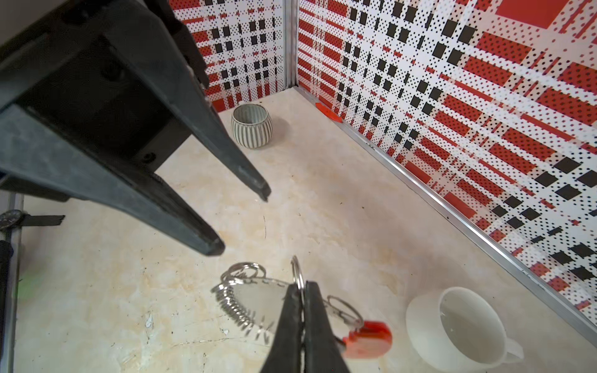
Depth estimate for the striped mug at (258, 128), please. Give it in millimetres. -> ~493 mm
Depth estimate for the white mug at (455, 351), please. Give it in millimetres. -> ~244 mm
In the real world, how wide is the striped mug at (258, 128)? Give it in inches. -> ~3.8 in
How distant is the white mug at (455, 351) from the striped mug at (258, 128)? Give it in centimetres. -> ~48.4 cm
